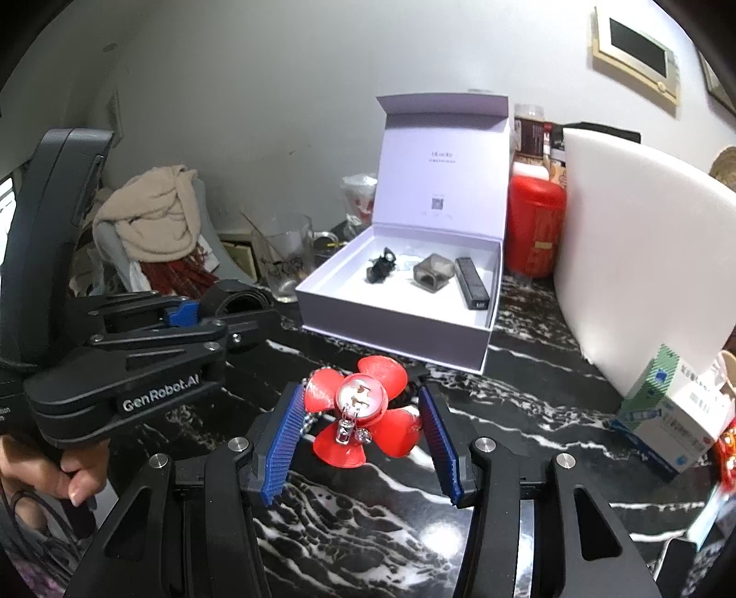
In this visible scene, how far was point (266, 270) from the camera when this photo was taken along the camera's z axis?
1.237 ft

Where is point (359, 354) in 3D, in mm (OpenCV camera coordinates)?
(-4, 46, 314)

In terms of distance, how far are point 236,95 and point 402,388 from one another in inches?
40.35

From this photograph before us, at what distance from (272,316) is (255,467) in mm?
110

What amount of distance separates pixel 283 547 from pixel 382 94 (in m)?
0.797

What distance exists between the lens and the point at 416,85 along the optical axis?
1.562 ft

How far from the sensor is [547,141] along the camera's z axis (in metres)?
0.387

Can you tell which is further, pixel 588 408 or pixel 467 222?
pixel 467 222

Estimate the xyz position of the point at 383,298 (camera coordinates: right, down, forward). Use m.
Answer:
(0.029, -0.022, 0.395)

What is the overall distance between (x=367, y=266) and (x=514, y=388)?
307 mm

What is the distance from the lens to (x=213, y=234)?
0.913 meters

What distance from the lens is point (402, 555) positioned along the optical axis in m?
0.145

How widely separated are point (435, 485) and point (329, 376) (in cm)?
14.5

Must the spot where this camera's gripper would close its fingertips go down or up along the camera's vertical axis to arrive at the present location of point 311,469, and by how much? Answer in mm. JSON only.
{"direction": "down", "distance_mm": 94}

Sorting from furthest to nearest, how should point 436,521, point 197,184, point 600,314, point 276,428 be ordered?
point 197,184 > point 600,314 > point 436,521 > point 276,428

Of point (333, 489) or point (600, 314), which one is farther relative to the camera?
point (600, 314)

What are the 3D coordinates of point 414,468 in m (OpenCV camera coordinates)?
(0.042, 0.126, 0.204)

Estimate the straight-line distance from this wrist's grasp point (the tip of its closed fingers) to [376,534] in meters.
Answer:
0.129

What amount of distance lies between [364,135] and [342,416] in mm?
708

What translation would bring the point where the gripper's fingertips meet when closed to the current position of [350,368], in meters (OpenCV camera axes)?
(-0.014, 0.021, 0.171)

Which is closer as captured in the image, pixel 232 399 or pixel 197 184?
pixel 232 399

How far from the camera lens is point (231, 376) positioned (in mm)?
301

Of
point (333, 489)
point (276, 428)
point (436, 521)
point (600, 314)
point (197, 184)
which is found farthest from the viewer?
point (197, 184)

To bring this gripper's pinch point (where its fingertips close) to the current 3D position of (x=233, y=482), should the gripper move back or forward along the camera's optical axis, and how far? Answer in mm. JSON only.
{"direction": "back", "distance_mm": 73}

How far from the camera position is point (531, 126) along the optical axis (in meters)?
0.350

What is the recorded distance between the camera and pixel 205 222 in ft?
2.893

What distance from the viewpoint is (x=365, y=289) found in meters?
0.416
